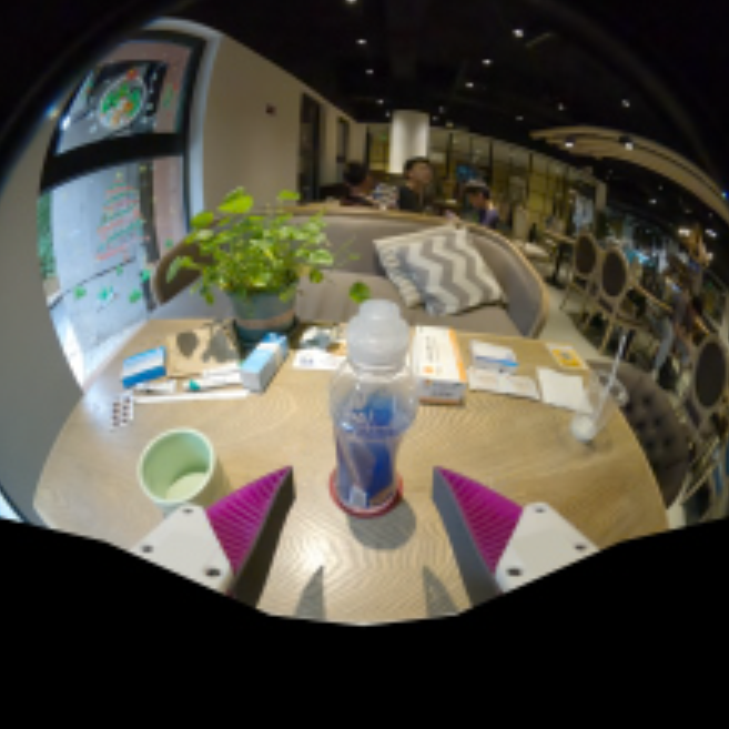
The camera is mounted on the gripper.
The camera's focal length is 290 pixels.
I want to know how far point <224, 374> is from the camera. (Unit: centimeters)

47.4 cm

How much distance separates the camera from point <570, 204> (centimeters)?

445.9 cm

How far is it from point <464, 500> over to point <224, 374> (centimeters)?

46.9 cm

